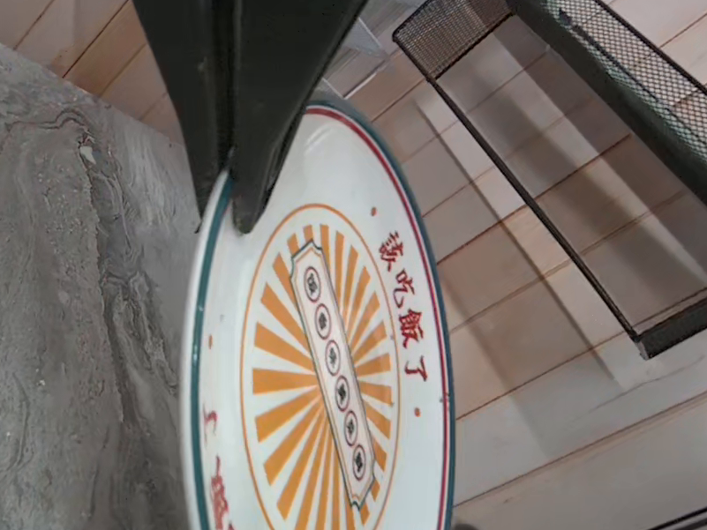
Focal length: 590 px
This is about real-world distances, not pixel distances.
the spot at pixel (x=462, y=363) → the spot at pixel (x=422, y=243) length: 43.0 cm.
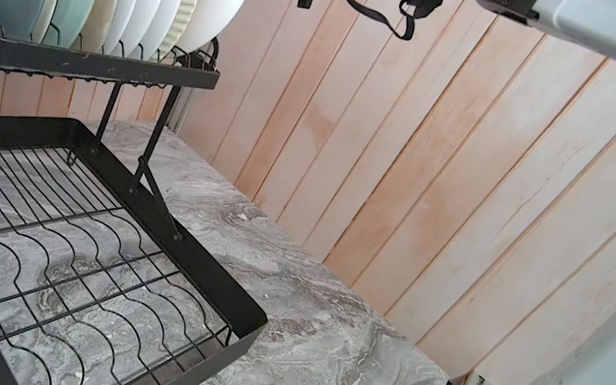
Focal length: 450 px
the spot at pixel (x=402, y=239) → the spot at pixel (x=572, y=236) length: 21.9 cm.
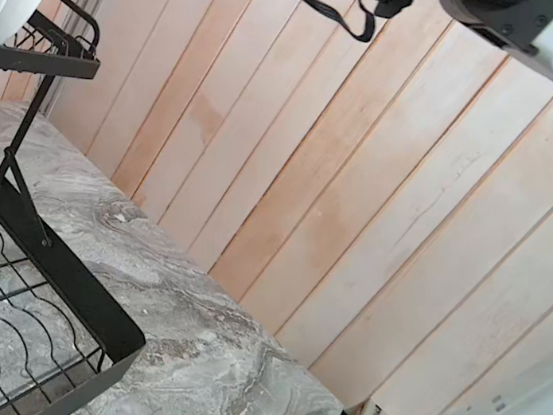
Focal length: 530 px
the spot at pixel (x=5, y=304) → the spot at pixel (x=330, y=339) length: 53.2 cm.
